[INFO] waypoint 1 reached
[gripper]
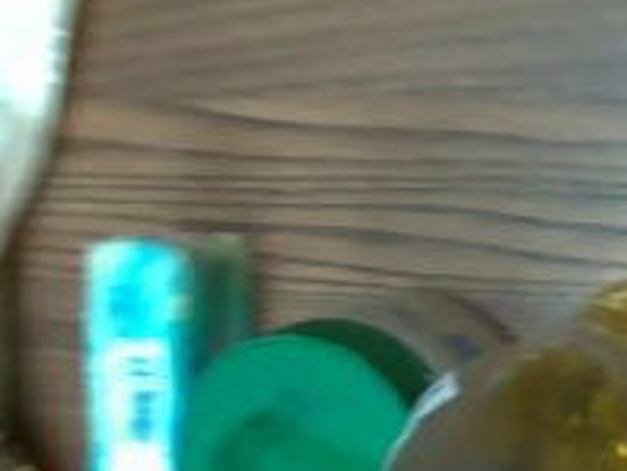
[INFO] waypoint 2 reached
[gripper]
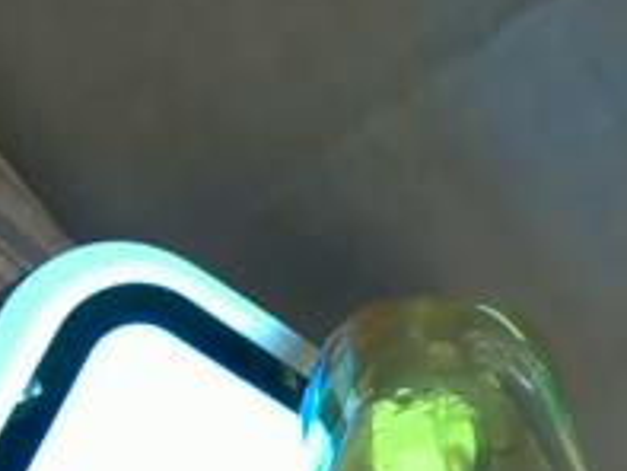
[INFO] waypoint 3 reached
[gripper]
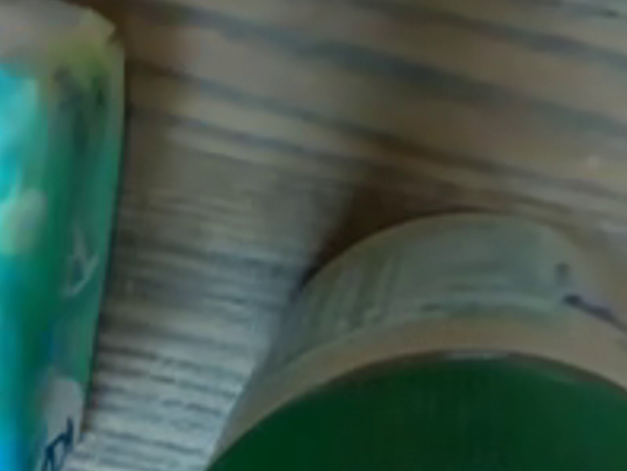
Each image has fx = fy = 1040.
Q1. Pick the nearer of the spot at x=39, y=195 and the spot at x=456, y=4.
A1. spot at x=39, y=195

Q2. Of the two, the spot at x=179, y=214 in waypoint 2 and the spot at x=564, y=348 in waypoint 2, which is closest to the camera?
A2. spot at x=564, y=348 in waypoint 2

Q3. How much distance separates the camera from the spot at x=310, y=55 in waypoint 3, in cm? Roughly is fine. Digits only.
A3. 16

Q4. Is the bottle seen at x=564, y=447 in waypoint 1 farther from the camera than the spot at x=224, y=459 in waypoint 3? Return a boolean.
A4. true

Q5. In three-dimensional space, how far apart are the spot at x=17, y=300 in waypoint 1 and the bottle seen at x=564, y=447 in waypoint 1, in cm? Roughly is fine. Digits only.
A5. 26

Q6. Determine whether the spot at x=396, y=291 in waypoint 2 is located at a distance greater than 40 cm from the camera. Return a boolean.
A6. false

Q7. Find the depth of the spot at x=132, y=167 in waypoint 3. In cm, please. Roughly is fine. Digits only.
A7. 16

